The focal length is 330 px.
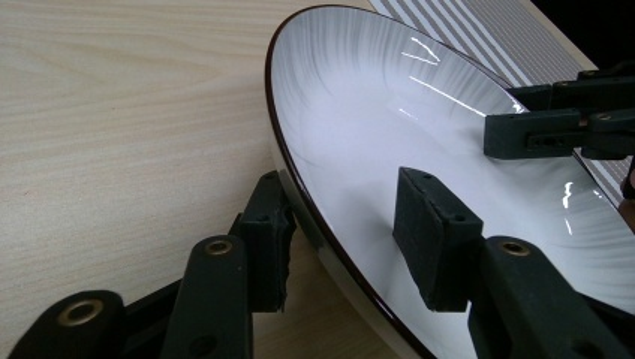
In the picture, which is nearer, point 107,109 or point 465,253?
point 465,253

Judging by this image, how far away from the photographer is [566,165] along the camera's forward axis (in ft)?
0.586

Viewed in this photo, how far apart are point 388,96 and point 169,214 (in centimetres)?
12.9

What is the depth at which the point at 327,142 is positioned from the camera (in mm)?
140

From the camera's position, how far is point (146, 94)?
15.3 centimetres

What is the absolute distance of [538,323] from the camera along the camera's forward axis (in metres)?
0.049

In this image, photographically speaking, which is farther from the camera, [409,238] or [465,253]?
[409,238]

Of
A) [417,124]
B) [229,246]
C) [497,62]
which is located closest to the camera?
[229,246]

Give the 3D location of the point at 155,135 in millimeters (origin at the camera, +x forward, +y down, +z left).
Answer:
(145, -20, 73)

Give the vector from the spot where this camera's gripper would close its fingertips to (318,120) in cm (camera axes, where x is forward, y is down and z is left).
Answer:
(3.0, -3.4, 0.9)

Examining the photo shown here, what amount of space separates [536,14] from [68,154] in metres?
0.567

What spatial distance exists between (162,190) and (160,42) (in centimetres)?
9.0

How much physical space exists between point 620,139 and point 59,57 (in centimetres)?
26.2

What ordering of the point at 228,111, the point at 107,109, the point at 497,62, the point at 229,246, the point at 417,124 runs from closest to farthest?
the point at 229,246 → the point at 107,109 → the point at 228,111 → the point at 417,124 → the point at 497,62

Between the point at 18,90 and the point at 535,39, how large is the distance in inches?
19.25

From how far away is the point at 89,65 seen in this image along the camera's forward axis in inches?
5.92

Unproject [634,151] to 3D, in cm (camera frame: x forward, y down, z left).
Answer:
(14.9, -1.3, -14.6)

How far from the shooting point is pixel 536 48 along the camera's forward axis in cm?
38.2

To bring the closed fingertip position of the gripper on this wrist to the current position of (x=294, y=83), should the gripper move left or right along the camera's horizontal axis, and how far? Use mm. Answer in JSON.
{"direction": "left", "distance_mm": 19}

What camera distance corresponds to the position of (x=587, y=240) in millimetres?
165

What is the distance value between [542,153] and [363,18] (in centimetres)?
11.8

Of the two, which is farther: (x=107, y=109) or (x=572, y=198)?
(x=572, y=198)

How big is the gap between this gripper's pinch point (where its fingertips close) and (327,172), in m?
0.017

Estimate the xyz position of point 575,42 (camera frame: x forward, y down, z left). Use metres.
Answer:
(0.483, -0.206, -0.387)

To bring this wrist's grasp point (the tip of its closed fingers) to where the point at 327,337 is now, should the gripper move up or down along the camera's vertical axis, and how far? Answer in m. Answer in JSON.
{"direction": "down", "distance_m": 0.055}

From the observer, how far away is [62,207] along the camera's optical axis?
117 millimetres

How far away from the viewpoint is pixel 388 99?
0.604 feet
